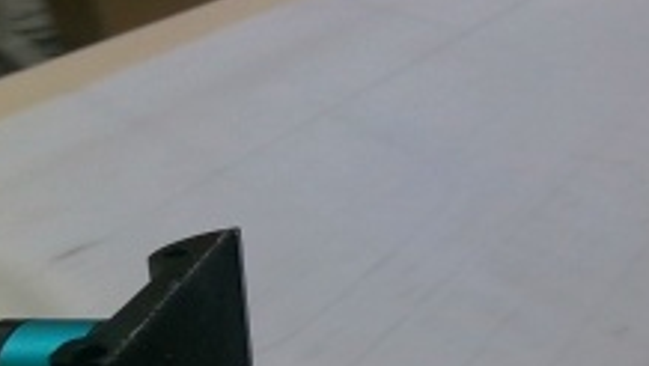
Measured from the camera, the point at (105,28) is 146.7 centimetres away.
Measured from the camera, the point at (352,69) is 41.3 centimetres away.
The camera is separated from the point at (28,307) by 25.0 centimetres.
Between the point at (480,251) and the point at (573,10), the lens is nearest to the point at (480,251).
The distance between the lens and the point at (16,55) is 176.3 centimetres.
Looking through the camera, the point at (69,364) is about 7.0 centimetres away.
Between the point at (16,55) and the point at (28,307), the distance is 168.5 centimetres.
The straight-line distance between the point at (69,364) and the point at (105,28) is 150.0 centimetres.
